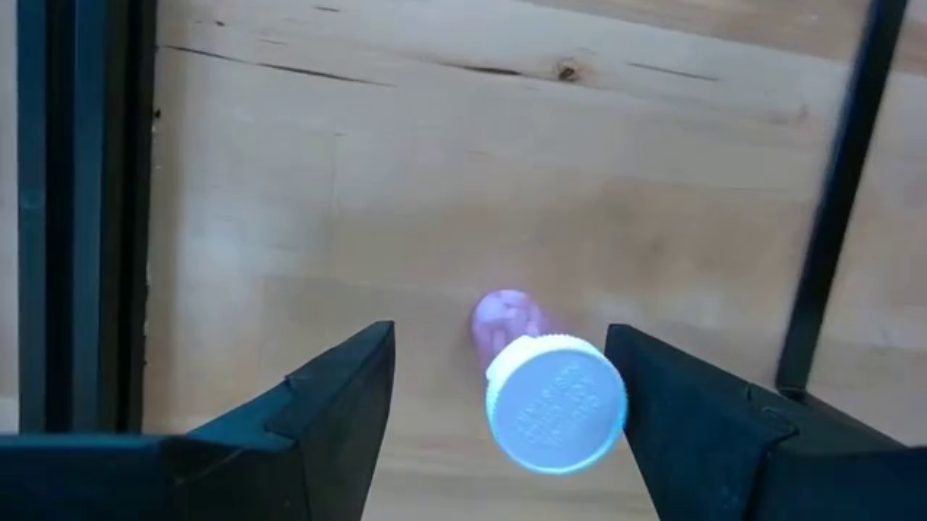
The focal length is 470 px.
The white cap at x=555, y=391 appears at a camera distance of 3.3 inches.
